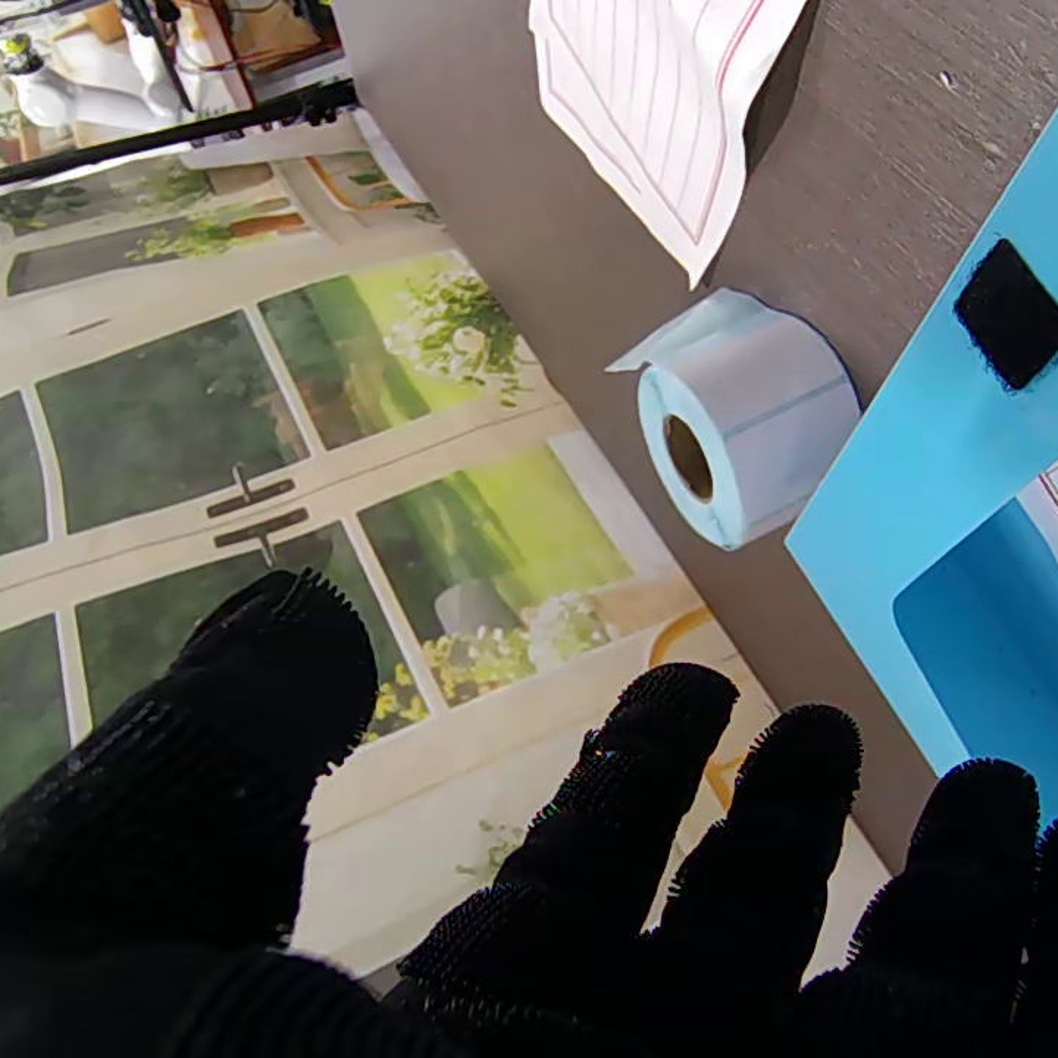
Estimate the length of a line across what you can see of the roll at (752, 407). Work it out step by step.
True span ≈ 9.5 cm
Opposite edges: (654, 466), (838, 356)
Span in pixels = √((838 − 654)² + (466 − 356)²) = 214 px
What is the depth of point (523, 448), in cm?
67.9
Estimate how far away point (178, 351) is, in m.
0.74
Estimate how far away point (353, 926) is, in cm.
46.5
